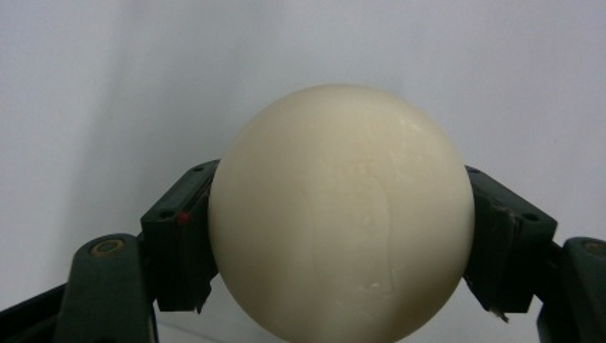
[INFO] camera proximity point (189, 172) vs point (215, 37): point (189, 172)
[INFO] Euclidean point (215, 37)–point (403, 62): 9.1 centimetres
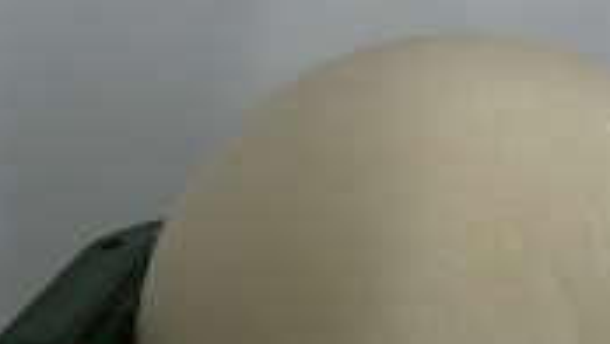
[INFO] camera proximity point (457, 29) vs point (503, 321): point (503, 321)
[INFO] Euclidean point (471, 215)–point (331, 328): 1.6 centimetres
